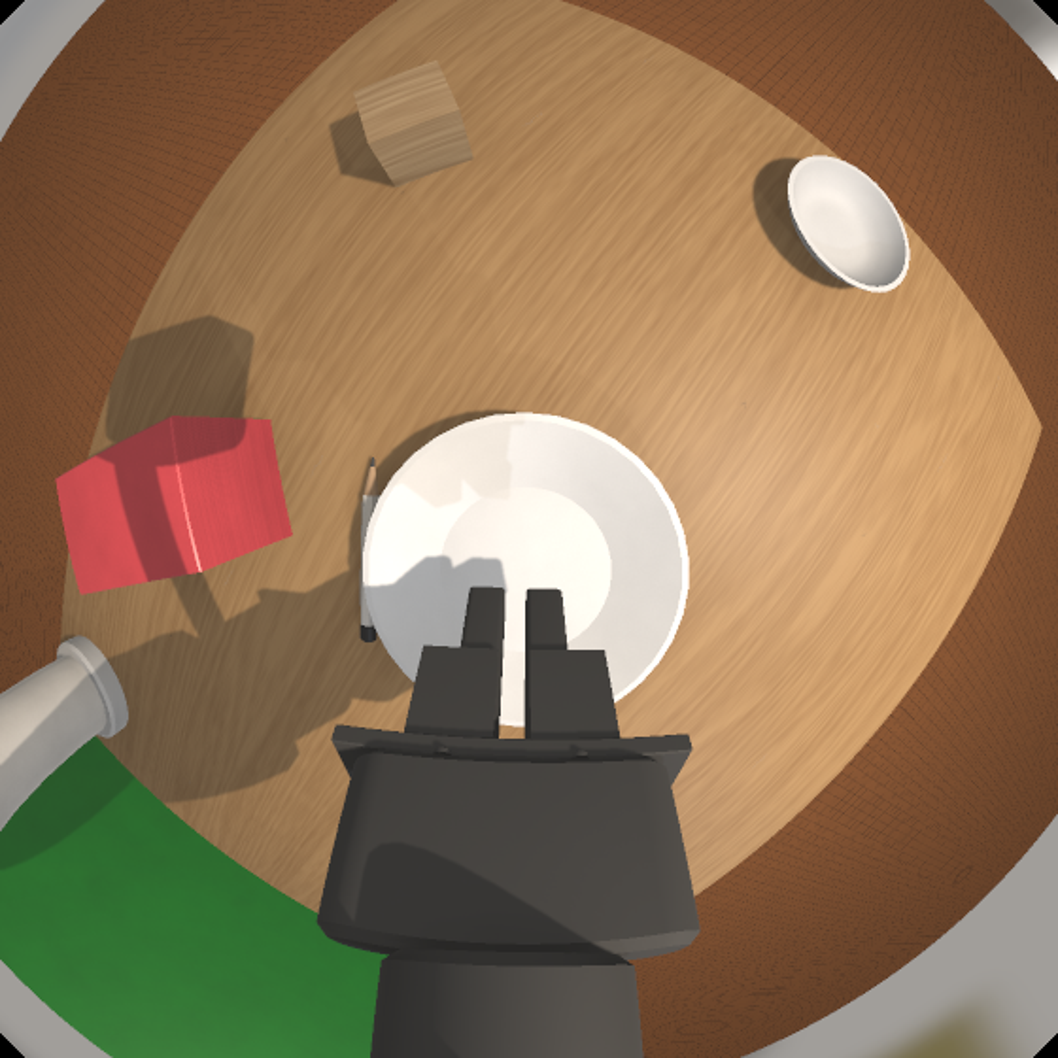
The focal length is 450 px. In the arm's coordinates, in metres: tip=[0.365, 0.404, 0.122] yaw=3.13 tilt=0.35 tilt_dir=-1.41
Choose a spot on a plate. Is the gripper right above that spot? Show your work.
Plate: at (522, 535)
Going straight down, the gripper lands at: (521, 574)
Gap right in the picture: about 0.000 m
Gap up in the picture: about 0.019 m
Picture right, in the arm's axes = (cos(yaw), sin(yaw)) = (cos(3.13), sin(3.13)) = (-1.000, 0.012)
Picture up, in the arm's axes = (-sin(yaw), cos(yaw)) = (-0.012, -1.000)
Move = gap right * picture right + gap up * picture up = 0.000 * (-1.000, 0.012) + 0.019 * (-0.012, -1.000) = (0.000, -0.019) m
Target = tip + move = (0.365, 0.404) + (0.000, -0.019) = (0.365, 0.385) m
Distance to move = sqrt(0.000^2 + (-0.019)^2) = 0.019 m
Lined up (within 0.02 m)? 0.019 < 0.02, so yes
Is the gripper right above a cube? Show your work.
Cube: at (412, 123)
Going straight down, the gripper lands at: (521, 574)
Gap right in the picture: about -0.053 m
Gap up in the picture: about 0.204 m
Picture right, in the arm's axes = (cos(yaw), sin(yaw)) = (cos(3.13), sin(3.13)) = (-1.000, 0.012)
Picture up, in the arm's axes = (-sin(yaw), cos(yaw)) = (-0.012, -1.000)
Move = gap right * picture right + gap up * picture up = -0.053 * (-1.000, 0.012) + 0.204 * (-0.012, -1.000) = (0.051, -0.205) m
Target = tip + move = (0.365, 0.404) + (0.051, -0.205) = (0.416, 0.199) m
Distance to move = sqrt(0.051^2 + (-0.205)^2) = 0.211 m
Lined up (within 0.02 m)? 0.211 >= 0.02, so no
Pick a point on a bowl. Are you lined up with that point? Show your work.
Bowl: at (847, 223)
Going straight down, the gripper lands at: (521, 574)
Gap right in the picture: about 0.172 m
Gap up in the picture: about 0.202 m
Picture right, in the arm's axes = (cos(yaw), sin(yaw)) = (cos(3.13), sin(3.13)) = (-1.000, 0.012)
Picture up, in the arm's axes = (-sin(yaw), cos(yaw)) = (-0.012, -1.000)
Move = gap right * picture right + gap up * picture up = 0.172 * (-1.000, 0.012) + 0.202 * (-0.012, -1.000) = (-0.174, -0.200) m
Target = tip + move = (0.365, 0.404) + (-0.174, -0.200) = (0.191, 0.204) m
Distance to move = sqrt((-0.174)^2 + (-0.200)^2) = 0.265 m
Lined up (within 0.02 m)? 0.265 >= 0.02, so no
